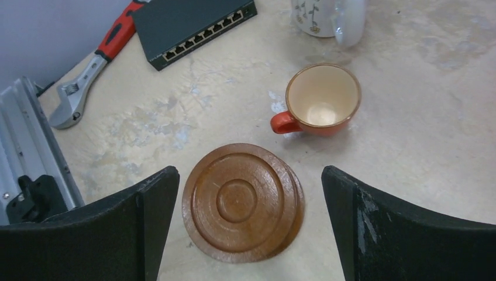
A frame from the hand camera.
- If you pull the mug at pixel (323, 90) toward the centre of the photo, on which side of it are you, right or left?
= left
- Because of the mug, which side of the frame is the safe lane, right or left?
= left
